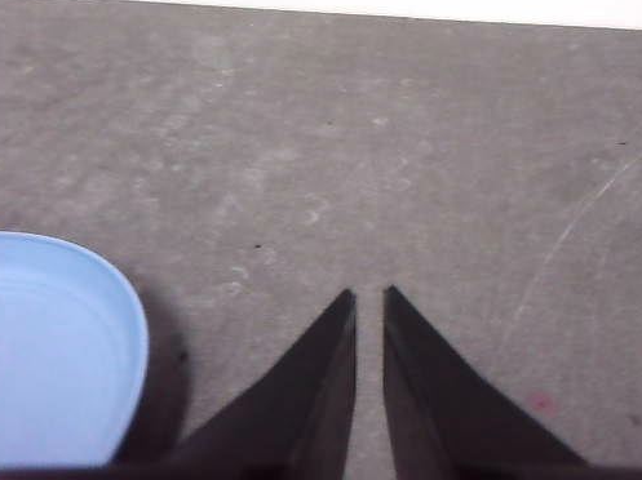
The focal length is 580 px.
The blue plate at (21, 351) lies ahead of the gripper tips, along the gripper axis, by 11.3 centimetres.
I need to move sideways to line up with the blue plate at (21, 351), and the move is 15.7 centimetres left.
